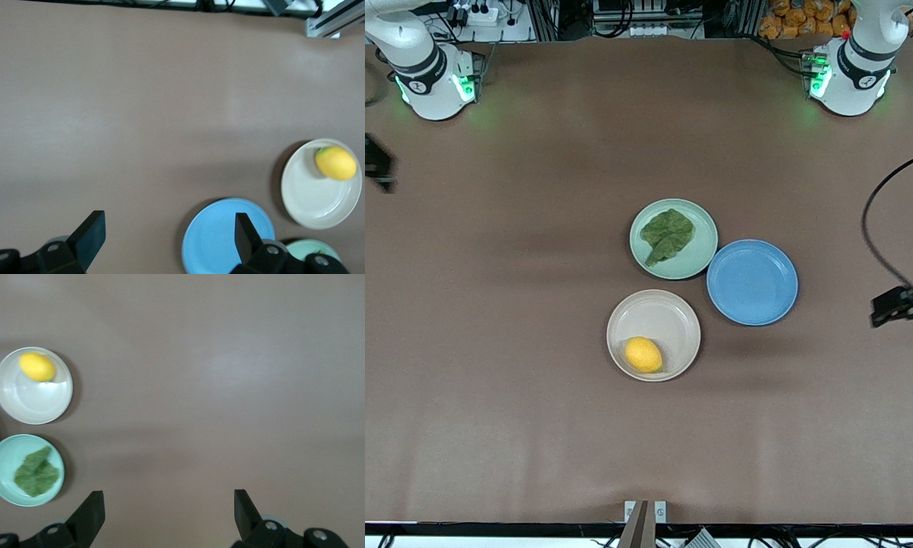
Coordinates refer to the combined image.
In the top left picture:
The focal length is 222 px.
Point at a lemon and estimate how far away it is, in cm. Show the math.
Position in the image: (336, 162)
Edges: (325, 174), (346, 150)
Size in pixels = sqrt((346 - 325)^2 + (174 - 150)^2) = 32 px
True size: about 6.4 cm
Distance from the camera = focal length * true size / size in pixels = 222 * 6.4 / 32 = 44.4 cm
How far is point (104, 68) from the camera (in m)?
0.428
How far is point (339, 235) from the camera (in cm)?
52.1
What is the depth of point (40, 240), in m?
0.422
